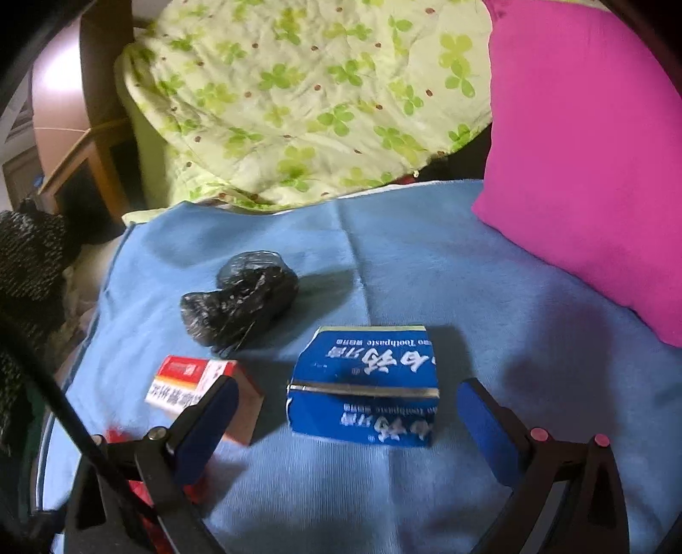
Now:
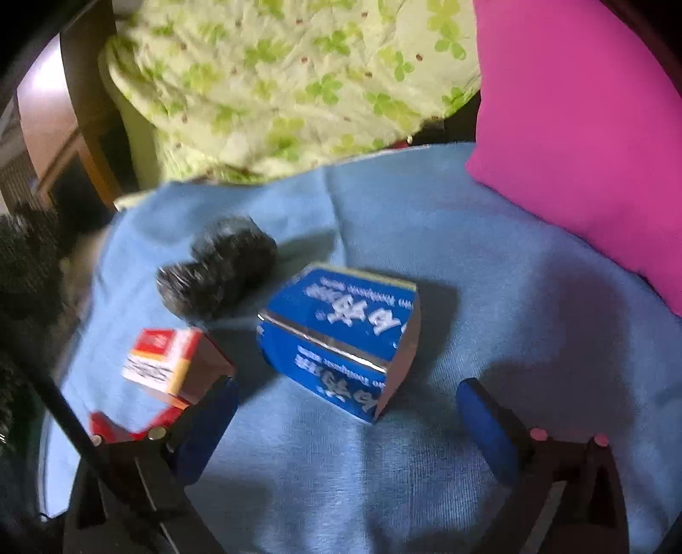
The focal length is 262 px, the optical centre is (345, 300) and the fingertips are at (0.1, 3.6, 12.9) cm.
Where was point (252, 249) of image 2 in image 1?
[280, 285]
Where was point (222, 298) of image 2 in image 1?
[249, 330]
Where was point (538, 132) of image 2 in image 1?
[543, 181]
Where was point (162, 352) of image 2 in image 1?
[192, 381]
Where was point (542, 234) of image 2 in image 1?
[542, 275]
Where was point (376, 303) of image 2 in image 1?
[400, 348]
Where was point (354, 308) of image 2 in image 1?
[383, 357]
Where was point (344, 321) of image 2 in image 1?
[380, 369]
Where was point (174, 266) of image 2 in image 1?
[200, 295]
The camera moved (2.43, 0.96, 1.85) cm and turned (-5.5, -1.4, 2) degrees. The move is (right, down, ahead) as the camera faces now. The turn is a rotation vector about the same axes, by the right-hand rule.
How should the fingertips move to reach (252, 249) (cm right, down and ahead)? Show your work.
Same point in image 1: (280, 285)
Lens distortion: too large to triangulate
Estimated depth ≈ 19.6 cm
Right of the camera ≈ -7.4 cm
Down from the camera ≈ -4.0 cm
From the fingertips = (right, down, depth) - fingertips = (-7.4, -4.0, 19.6) - (0.1, 3.6, 12.9) = (-7.5, -7.6, 6.7) cm
Would the fingertips close on that exact spot? no
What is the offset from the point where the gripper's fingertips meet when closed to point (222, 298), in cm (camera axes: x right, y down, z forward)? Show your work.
Same point in image 1: (249, 330)
Lens distortion: too large to triangulate
Estimated depth ≈ 19.2 cm
Right of the camera ≈ -9.8 cm
Down from the camera ≈ -0.1 cm
From the fingertips = (right, down, depth) - fingertips = (-9.8, -0.1, 19.2) - (0.1, 3.6, 12.9) = (-9.9, -3.7, 6.3) cm
Would the fingertips close on that exact spot? no
